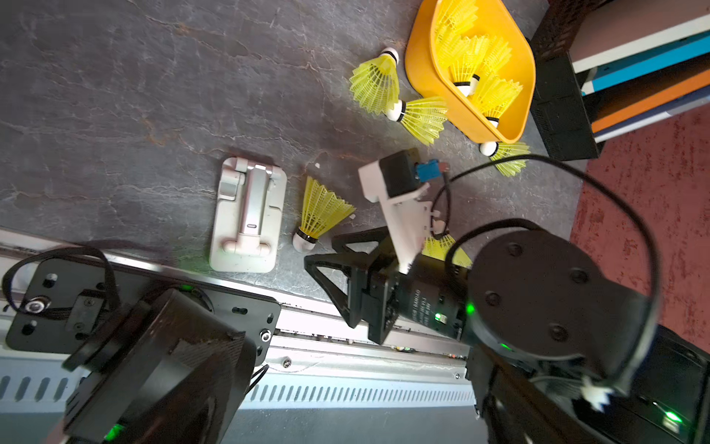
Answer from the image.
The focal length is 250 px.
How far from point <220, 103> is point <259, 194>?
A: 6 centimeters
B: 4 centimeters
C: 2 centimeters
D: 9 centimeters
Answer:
D
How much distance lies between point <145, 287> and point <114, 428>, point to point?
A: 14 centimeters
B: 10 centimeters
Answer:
A
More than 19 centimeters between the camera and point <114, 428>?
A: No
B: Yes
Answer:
A
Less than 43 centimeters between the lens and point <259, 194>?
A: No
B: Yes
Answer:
B
